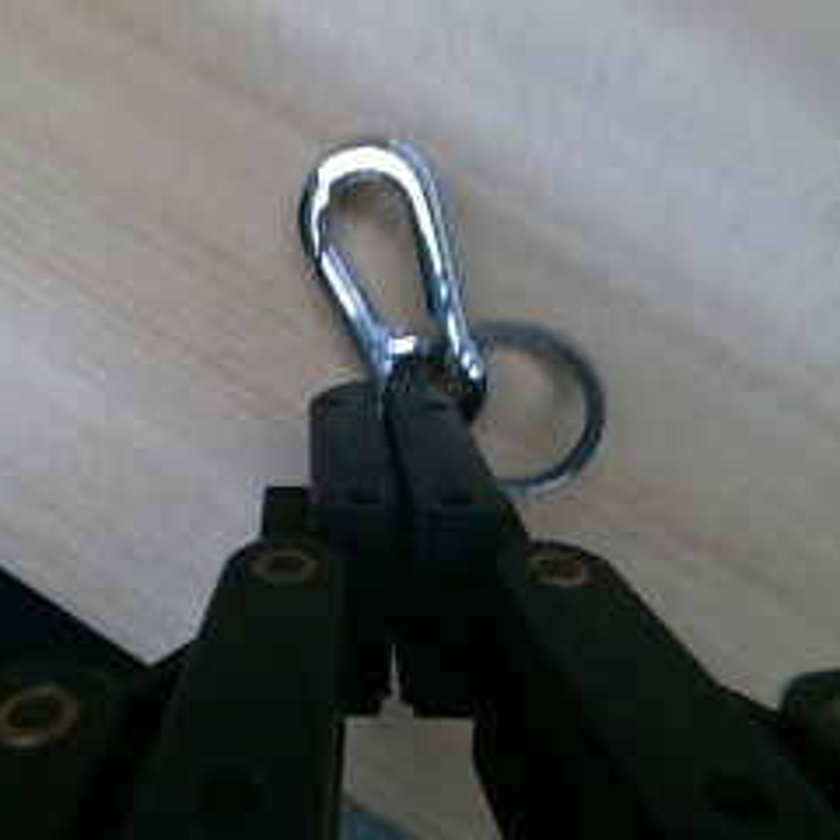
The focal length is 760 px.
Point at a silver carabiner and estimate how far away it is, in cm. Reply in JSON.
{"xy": [400, 355], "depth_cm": 11.8}
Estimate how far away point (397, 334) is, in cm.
12.0
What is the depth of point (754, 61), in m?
0.12
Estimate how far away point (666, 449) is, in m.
0.12
